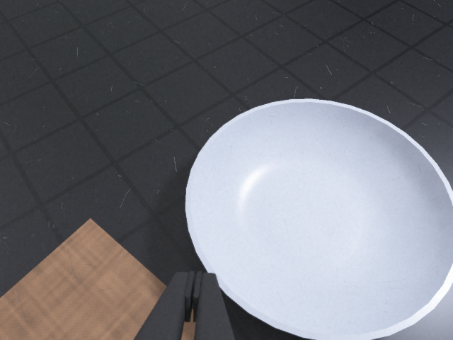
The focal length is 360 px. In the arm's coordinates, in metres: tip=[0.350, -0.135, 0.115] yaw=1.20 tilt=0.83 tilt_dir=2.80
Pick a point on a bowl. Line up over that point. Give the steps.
Bowl: at (323, 219)
Going straight down, the gripper lands at: (205, 318)
Offset right in the image ≈ 0.072 m
Offset up in the image ≈ 0.059 m
Image right, in the arm's axes = (cos(yaw), sin(yaw)) = (cos(1.20), sin(1.20)) = (0.362, 0.932)
Image up, in the arm's axes = (-sin(yaw), cos(yaw)) = (-0.932, 0.362)
Move = offset right · image right + offset up · image up = 0.072 · (0.362, 0.932) + 0.059 · (-0.932, 0.362) = (-0.029, 0.088) m
Goal = tip + move = (0.350, -0.135) + (-0.029, 0.088) = (0.321, -0.047) m
Distance to move = √((-0.029)² + 0.088²) = 0.093 m
Lined up before moving (within 0.02 m)? 0.093 ≥ 0.02, so no
